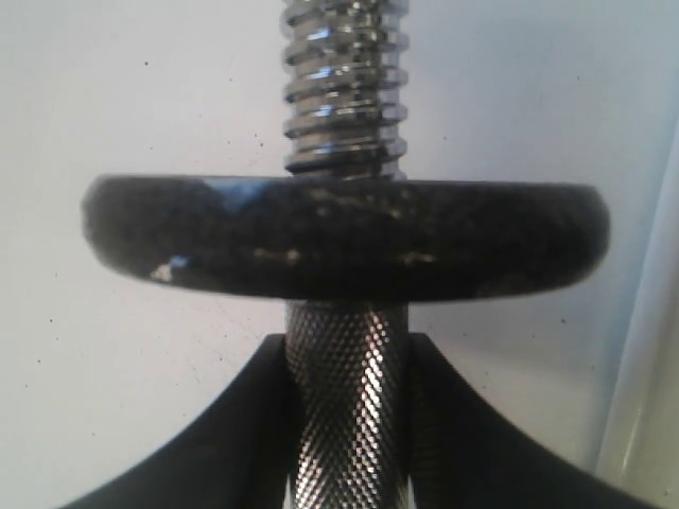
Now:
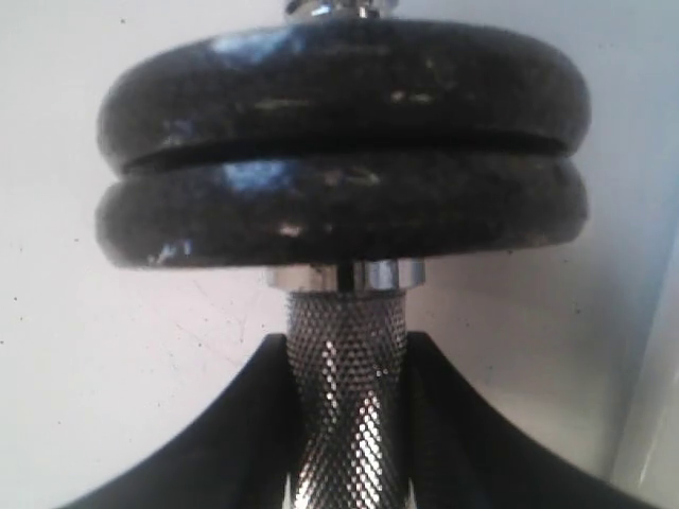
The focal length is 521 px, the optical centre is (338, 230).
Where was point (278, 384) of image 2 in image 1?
on the gripper
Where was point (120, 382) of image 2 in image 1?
[147, 394]
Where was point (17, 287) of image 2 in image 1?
[51, 309]
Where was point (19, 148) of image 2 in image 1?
[51, 181]
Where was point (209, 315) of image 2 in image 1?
[227, 331]
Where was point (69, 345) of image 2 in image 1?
[100, 361]
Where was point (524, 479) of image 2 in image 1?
on the gripper
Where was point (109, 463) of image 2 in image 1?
hidden
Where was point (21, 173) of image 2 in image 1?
[54, 204]
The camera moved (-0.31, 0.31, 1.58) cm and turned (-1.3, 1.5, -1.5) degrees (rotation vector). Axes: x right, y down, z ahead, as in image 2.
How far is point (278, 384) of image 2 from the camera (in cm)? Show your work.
Same point in image 1: it moves with the camera, so can't triangulate
Estimated depth ≈ 9.3 cm
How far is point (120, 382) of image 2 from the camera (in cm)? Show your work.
Same point in image 1: (147, 394)
Lens distortion: small
Corrected for the turn = (147, 394) rotated by (1.3, -1.5, 1.5) degrees = (129, 377)
Parallax in x = 129 - 120 = 9 px, too small to triangulate
Estimated depth ≈ 19.1 cm
